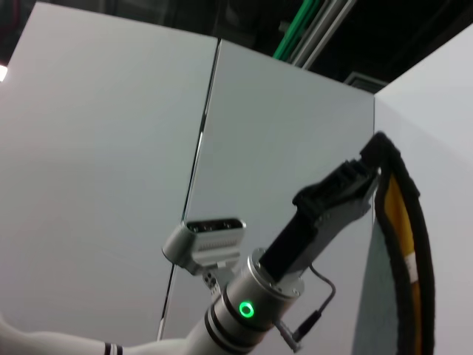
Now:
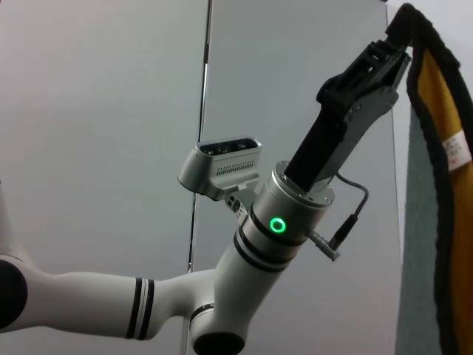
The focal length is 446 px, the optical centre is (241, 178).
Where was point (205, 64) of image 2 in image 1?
[201, 132]
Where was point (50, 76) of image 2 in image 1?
[51, 129]
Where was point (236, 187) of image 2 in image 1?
[215, 264]
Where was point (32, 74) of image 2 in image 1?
[34, 125]
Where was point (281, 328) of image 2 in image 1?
out of view
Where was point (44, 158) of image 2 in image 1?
[31, 208]
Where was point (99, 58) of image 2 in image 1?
[100, 118]
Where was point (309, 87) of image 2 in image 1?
[296, 165]
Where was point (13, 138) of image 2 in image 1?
[4, 185]
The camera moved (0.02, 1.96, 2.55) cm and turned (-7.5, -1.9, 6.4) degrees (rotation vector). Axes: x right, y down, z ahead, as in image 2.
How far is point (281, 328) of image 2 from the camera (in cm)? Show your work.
Same point in image 1: out of view, so can't triangulate
Depth by eye ≈ 72.7 cm
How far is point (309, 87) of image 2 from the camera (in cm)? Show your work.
Same point in image 1: (296, 165)
Lens distortion: small
With the camera's turn undone = (296, 165) rotated by (7.5, 1.9, -6.4) degrees = (307, 99)
Parallax in y = 99 − 87 = 12 px
Pixels from centre = 99 − 178 = -79 px
Depth = (focal length × move down − pixels from centre × move ahead) / parallax = (446 × 1.96 − (-79) × 2.55) / 12 = (874.16 − (-201.45)) / 12 = 1075.61 / 12 = 89.6 cm
